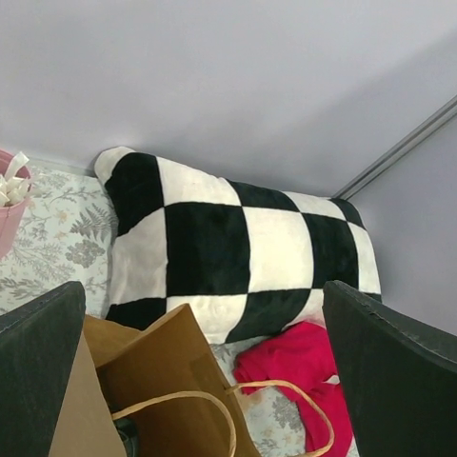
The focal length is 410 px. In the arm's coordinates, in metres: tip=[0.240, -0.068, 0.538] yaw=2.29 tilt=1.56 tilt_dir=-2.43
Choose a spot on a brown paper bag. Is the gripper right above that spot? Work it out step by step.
Brown paper bag: at (154, 362)
Spot straight below the gripper: below the picture
Offset right in the picture: about 0.107 m
Offset up in the picture: about 0.090 m
Picture right, in the arm's axes = (cos(yaw), sin(yaw)) = (cos(2.29), sin(2.29)) = (-0.659, 0.752)
Picture up, in the arm's axes = (-sin(yaw), cos(yaw)) = (-0.752, -0.659)
Move = offset right * picture right + offset up * picture up = 0.107 * (-0.659, 0.752) + 0.090 * (-0.752, -0.659) = (-0.138, 0.021) m
Goal = tip + move = (0.240, -0.068) + (-0.138, 0.021) = (0.102, -0.047) m
Length of the move = sqrt((-0.138)^2 + 0.021^2) = 0.140 m
Lined up (within 0.02 m)? 0.140 >= 0.02, so no
